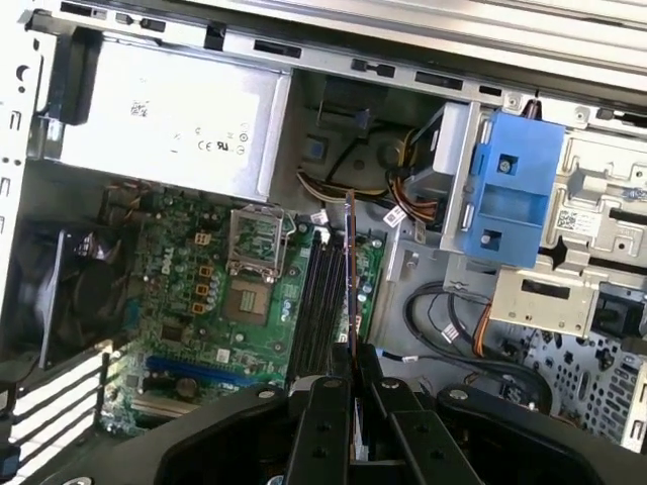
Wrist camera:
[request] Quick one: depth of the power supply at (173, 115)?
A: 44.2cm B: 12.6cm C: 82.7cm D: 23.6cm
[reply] D
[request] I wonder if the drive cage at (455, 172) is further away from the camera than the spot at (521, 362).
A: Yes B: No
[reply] B
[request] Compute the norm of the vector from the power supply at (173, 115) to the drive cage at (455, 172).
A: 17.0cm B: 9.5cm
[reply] A
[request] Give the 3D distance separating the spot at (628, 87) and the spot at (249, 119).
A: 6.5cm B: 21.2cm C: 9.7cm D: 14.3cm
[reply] B
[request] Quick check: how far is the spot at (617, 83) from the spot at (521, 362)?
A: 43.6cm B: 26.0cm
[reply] B
